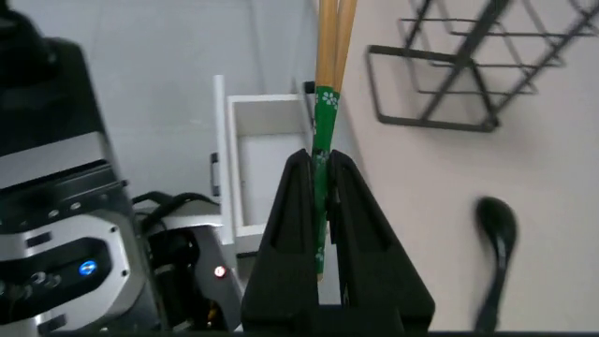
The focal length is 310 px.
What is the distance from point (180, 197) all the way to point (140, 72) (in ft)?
2.549

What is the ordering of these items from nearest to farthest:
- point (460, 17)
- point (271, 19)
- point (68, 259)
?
point (68, 259), point (460, 17), point (271, 19)

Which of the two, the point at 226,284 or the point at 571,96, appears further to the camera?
the point at 226,284

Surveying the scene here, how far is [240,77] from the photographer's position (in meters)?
1.347

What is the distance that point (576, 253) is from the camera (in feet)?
1.004

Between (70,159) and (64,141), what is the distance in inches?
1.27

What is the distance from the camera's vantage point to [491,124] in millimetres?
359

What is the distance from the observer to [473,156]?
34.2 centimetres

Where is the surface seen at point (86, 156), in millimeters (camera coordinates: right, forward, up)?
(-283, 410, 16)

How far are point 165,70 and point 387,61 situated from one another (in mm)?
1230

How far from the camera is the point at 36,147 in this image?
40.4 centimetres

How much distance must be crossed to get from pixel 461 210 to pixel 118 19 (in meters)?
1.721

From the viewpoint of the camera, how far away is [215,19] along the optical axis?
4.898 ft

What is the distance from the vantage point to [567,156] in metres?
0.367

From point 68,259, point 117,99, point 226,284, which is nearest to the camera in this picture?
point 68,259

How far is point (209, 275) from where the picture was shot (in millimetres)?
769

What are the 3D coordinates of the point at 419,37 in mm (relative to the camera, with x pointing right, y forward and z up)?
(173, 426, 184)

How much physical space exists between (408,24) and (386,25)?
0.124 feet

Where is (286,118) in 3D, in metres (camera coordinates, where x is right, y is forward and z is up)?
(-0.025, 0.773, 0.127)

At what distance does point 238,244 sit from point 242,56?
1.049 m

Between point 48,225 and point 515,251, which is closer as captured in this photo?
point 515,251

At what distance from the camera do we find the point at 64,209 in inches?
15.62

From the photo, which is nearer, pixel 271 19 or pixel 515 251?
pixel 515 251
